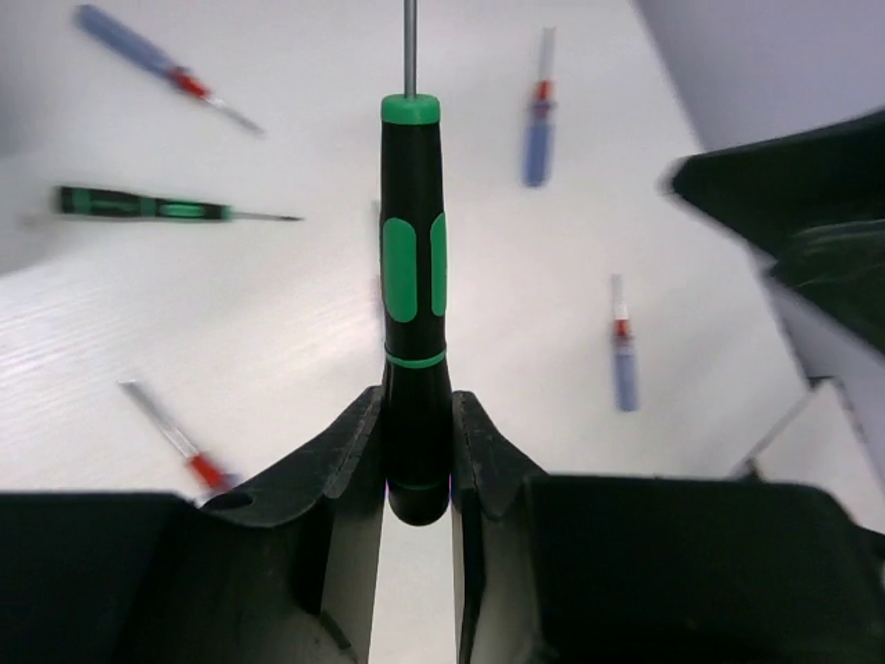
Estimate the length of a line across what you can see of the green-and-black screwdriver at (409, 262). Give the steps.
Actual size ≈ 1.3 cm
Opposite edges: (382, 262), (445, 262)
Size in the image = 445 - 382 = 63 px
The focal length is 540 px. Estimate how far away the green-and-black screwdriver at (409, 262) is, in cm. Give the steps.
Distance = focal length * actual size / size in the image = 540 * 1.3 / 63 = 11.1 cm
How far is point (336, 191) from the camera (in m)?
0.40
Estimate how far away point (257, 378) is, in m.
0.36
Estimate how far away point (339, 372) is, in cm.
37.9
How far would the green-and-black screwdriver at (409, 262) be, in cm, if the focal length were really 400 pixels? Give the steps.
Distance = focal length * actual size / size in the image = 400 * 1.3 / 63 = 8.3 cm
